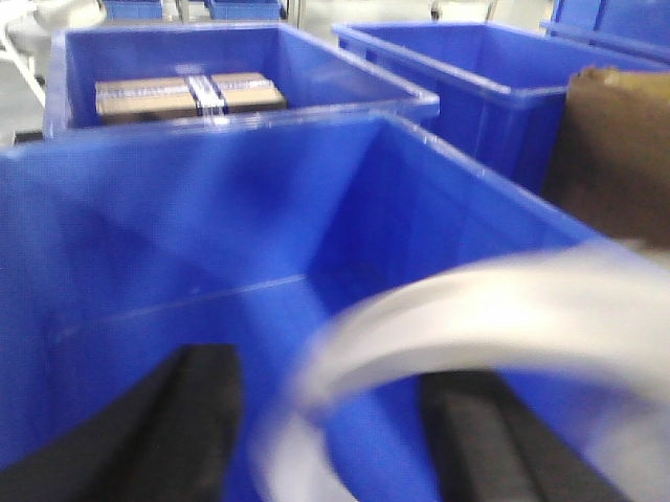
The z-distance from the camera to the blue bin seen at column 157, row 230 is 42.9 centimeters.
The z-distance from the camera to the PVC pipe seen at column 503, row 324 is 14.0 centimeters.
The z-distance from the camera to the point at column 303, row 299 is 48.8 centimeters.
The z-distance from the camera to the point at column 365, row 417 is 38.3 centimeters.
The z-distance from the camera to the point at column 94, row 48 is 76.1 centimeters.
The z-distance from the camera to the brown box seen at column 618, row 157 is 51.2 centimeters.
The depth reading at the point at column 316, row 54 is 73.7 centimeters.
